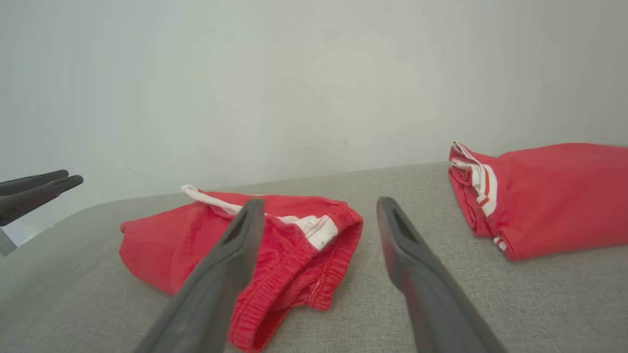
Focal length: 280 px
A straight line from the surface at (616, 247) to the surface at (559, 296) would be 7 cm long.
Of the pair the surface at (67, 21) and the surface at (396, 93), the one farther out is the surface at (67, 21).
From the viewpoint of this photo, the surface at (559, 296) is 18 cm away.
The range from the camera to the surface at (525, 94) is 46 cm.
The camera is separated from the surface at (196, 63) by 56 cm.
